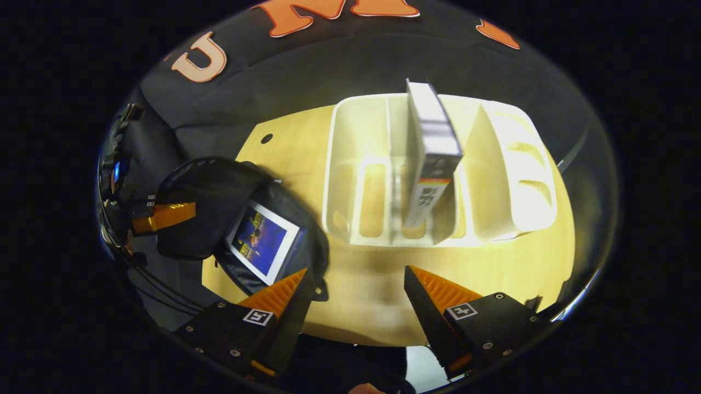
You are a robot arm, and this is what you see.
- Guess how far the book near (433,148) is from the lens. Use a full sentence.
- Relative to the camera, the book near (433,148) sits at a depth of 112mm.
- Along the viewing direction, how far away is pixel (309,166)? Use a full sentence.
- From where the picture was taken, pixel (309,166) is about 468mm away.
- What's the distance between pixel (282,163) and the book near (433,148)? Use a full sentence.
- The distance from pixel (282,163) to the book near (433,148) is 488mm.
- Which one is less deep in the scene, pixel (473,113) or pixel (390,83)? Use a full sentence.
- Between pixel (390,83) and pixel (473,113), the nearer to the camera turns out to be pixel (473,113).
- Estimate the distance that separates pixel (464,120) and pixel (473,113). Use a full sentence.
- From pixel (464,120) to pixel (473,113) it is 28mm.
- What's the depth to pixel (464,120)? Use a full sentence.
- Relative to the camera, pixel (464,120) sits at a depth of 241mm.
